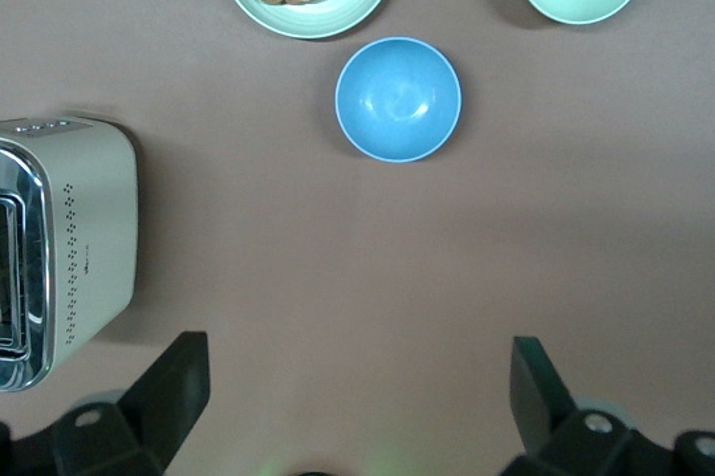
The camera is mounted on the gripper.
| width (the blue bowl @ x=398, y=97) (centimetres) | 13.6 |
